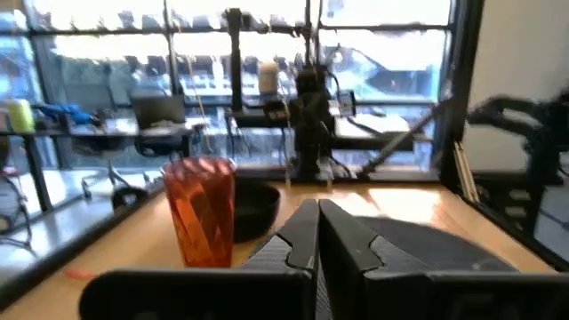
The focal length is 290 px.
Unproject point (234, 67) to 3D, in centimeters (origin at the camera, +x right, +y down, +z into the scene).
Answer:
(-21.2, -38.3, 115.0)

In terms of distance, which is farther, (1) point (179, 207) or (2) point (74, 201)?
(2) point (74, 201)

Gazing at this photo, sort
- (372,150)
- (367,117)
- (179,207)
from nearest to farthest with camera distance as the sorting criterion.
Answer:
(179,207), (372,150), (367,117)

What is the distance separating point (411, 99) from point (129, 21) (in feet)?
10.756

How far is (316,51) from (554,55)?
781 mm

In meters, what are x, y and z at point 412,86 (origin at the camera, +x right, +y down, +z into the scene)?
(1.416, -0.863, 3.251)

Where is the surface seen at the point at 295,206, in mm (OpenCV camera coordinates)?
(18, 97, 637)

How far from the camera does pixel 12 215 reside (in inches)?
83.24

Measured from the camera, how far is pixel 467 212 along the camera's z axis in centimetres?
60.3

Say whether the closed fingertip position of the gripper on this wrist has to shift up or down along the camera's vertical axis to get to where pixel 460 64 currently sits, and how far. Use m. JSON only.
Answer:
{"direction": "up", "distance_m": 0.251}

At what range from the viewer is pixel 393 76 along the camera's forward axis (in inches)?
127.03

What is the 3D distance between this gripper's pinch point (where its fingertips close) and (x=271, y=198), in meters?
0.499

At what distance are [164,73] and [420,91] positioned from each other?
9.611ft

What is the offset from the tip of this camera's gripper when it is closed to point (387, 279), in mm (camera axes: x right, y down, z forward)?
(8, 2, -58)

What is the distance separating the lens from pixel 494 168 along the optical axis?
2.566ft

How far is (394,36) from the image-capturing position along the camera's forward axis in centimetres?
312.7

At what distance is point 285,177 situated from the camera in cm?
78.8

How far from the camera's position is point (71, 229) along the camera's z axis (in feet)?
7.284

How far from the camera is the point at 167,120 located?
2262 mm

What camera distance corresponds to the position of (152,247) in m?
0.476

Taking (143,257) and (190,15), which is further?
(190,15)

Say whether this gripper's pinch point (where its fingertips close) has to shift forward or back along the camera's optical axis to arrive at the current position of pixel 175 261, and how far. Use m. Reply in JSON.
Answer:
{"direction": "forward", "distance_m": 0.327}

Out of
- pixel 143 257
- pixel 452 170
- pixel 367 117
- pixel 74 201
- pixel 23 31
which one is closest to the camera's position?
pixel 143 257

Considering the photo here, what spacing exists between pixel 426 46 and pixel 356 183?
9.928 ft

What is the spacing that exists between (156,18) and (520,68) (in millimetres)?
3386

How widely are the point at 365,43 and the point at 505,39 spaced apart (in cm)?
242.4

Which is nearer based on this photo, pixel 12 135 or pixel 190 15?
pixel 12 135
